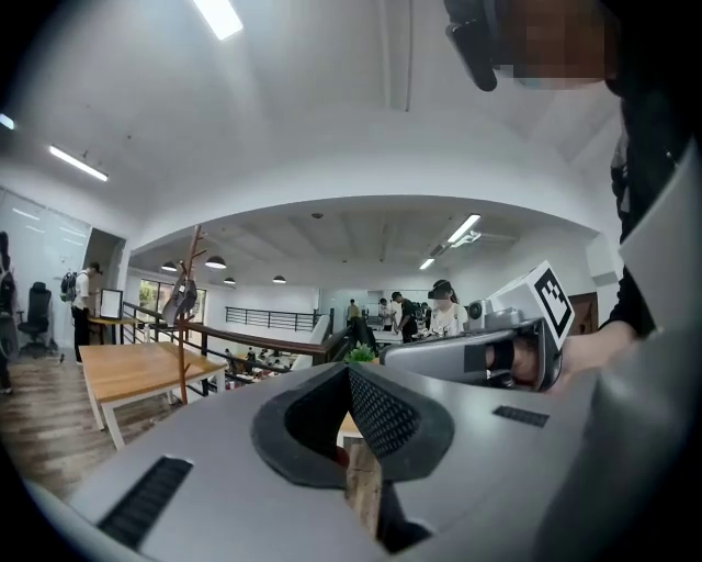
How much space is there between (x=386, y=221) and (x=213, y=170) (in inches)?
125.33

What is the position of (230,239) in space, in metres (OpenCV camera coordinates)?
(-3.551, -1.212, 4.260)

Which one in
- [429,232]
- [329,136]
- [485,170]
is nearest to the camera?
[485,170]

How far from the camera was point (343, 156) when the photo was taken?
1272mm

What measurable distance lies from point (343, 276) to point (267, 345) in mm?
4845

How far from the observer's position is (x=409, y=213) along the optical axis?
10.047ft

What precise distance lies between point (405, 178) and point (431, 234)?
3022 millimetres

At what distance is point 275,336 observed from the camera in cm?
658.3

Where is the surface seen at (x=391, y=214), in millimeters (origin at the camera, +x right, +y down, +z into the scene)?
(834, -1329, 3160)

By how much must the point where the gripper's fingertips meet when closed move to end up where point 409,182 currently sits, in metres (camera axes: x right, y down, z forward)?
(0.475, -0.842, 1.071)

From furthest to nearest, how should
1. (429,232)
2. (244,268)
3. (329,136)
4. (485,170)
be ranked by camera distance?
(244,268) > (429,232) > (329,136) > (485,170)

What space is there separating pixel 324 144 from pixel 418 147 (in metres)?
0.88

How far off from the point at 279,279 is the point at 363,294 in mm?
3290

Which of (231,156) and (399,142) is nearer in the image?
(399,142)

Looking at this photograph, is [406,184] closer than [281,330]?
Yes

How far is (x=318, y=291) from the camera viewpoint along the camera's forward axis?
638.5 centimetres

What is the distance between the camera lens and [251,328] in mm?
6655

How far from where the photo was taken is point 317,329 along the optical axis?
533.2cm

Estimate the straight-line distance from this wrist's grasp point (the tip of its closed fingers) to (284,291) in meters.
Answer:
6.98

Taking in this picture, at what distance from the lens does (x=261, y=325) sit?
664.3 centimetres

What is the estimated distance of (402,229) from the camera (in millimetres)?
3691

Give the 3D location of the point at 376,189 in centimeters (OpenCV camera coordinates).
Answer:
(21.6, -72.7, 121.4)

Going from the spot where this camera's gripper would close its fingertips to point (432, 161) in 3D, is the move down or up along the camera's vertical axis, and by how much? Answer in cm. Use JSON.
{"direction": "up", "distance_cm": 107.5}

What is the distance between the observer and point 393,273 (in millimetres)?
5783

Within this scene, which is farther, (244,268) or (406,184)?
(244,268)

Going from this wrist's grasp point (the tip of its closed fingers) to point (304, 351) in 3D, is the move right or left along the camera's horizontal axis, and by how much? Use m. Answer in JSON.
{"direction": "left", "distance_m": 0.381}

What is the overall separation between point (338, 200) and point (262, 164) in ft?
3.34
